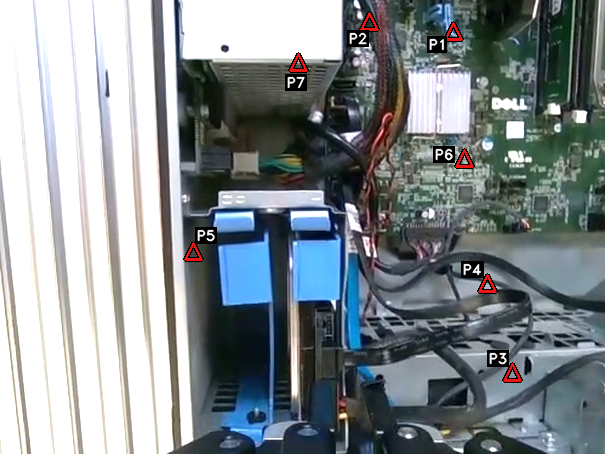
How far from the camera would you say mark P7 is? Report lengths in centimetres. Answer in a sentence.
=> From where the picture was taken, mark P7 is about 19.3 cm away.
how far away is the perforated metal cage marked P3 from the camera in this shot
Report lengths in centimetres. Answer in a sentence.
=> The distance from the camera to the perforated metal cage marked P3 is 27.9 cm.
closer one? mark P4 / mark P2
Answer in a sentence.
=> For mark P4 versus mark P2, closer to the camera is mark P2.
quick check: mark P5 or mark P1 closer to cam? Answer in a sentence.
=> The nearer to the camera, of mark P5 and mark P1, is mark P5.
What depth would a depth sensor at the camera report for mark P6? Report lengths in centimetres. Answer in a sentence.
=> The distance from the camera to mark P6 comes out to 34.7 cm.
